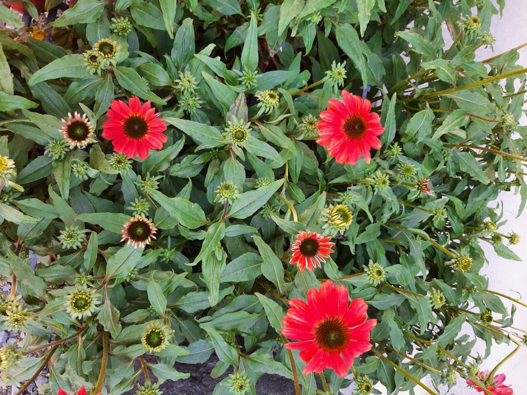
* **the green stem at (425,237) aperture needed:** 0.5 centimeters
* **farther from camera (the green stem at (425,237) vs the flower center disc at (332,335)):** the green stem
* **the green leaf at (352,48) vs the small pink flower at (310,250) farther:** the green leaf
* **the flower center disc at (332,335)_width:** 3.0 centimeters
